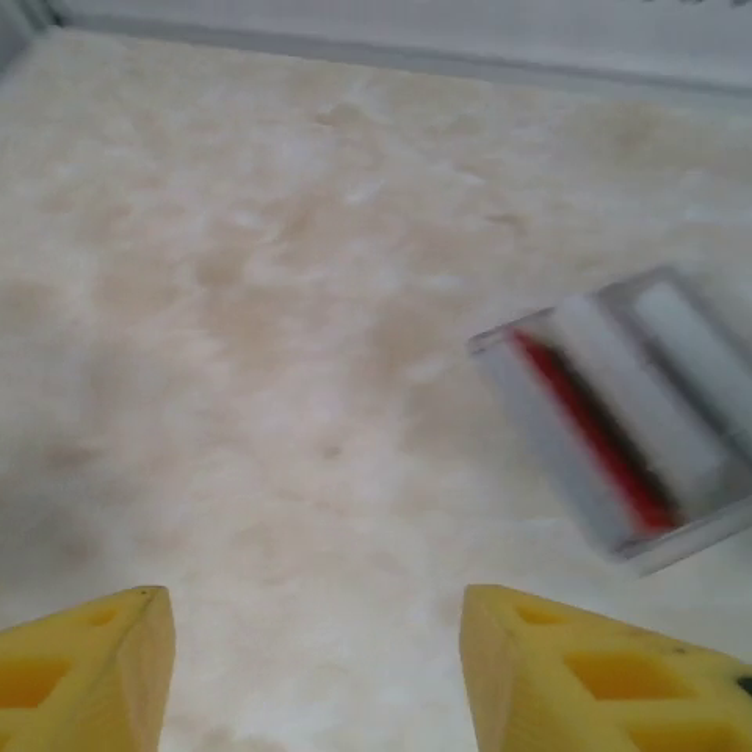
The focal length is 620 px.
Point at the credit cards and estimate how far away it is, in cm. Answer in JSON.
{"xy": [643, 414], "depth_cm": 22.5}
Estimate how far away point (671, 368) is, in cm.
24.0
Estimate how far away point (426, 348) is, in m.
0.33
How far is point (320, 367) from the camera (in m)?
0.35
